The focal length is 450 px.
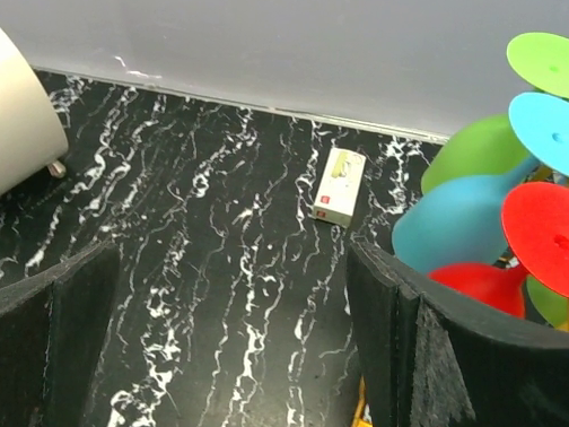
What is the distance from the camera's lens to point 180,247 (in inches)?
24.13

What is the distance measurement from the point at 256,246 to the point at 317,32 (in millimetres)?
332

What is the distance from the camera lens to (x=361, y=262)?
132 mm

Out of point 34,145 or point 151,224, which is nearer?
point 34,145

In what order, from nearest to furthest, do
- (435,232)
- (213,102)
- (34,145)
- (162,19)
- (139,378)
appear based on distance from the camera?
(435,232), (139,378), (34,145), (162,19), (213,102)

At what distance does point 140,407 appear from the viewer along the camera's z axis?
0.501m

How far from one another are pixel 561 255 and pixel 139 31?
696 mm

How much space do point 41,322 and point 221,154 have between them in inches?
24.88

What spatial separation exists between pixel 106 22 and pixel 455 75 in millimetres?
570

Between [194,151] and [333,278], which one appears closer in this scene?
[333,278]

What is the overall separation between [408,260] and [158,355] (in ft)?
1.053

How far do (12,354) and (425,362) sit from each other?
0.254ft

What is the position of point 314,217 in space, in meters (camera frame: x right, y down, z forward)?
(0.043, 0.005, 0.650)

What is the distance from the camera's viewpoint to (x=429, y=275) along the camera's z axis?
13.64 inches

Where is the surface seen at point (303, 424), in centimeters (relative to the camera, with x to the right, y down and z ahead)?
(2.0, 23.6, 50.5)

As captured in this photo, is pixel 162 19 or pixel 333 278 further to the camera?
pixel 162 19

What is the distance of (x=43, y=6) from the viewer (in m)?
0.714

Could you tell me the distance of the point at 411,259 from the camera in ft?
1.292

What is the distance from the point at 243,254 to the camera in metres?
0.613

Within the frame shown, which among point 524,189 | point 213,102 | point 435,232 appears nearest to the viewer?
point 524,189

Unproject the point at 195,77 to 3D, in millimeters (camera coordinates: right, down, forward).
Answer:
(-158, -242, 775)

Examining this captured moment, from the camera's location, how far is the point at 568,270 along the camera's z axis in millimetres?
239

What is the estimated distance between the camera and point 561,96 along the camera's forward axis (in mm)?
317
